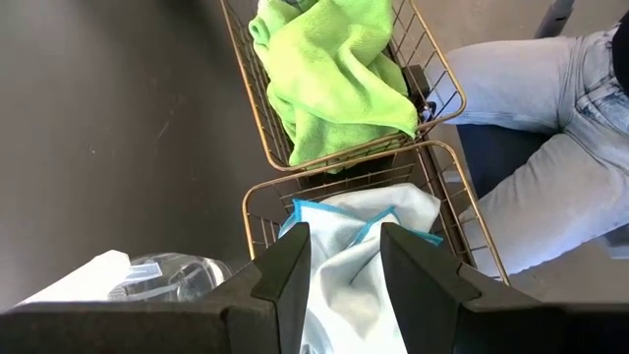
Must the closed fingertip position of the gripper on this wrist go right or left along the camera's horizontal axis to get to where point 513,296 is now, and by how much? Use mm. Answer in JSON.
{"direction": "right", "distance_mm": 27}

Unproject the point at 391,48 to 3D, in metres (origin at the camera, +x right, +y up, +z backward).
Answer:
(0.100, 0.178, -0.428)

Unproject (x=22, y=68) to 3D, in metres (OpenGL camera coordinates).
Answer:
(-0.499, 0.190, -0.534)

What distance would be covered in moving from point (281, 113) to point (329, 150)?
0.077 meters

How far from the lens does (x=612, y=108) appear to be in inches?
23.81

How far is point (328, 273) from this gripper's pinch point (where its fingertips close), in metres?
0.216

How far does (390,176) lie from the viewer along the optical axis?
446 mm

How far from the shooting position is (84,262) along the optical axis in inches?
16.92

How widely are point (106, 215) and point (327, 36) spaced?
388 millimetres

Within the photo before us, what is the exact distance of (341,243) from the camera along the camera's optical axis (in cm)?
34.0

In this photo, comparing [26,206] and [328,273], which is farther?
[26,206]

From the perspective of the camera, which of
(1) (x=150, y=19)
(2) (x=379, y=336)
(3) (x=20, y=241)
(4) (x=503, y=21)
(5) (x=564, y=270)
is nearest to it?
(2) (x=379, y=336)

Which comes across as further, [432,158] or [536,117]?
[536,117]

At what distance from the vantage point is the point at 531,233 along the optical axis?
2.096 ft

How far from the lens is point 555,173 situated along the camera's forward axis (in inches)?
25.25

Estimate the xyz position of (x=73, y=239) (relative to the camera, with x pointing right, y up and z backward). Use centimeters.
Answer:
(-34.1, -8.2, -44.0)

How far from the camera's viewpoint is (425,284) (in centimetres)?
7.1

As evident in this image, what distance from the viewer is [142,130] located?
48.5 centimetres

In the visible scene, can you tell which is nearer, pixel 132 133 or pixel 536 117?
pixel 132 133

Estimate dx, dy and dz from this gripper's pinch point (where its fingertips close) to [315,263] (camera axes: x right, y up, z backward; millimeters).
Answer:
(-12, -69, -233)

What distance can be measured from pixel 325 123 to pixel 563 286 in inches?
49.85

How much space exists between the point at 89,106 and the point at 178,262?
35.4 centimetres

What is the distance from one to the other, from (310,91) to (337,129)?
0.168 feet

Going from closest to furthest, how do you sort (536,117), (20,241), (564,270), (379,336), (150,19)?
(379,336), (20,241), (150,19), (536,117), (564,270)

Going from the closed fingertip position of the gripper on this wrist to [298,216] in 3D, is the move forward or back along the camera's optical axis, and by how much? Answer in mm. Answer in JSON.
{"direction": "forward", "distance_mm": 235}

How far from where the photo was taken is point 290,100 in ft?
1.185

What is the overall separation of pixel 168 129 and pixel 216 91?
0.306ft
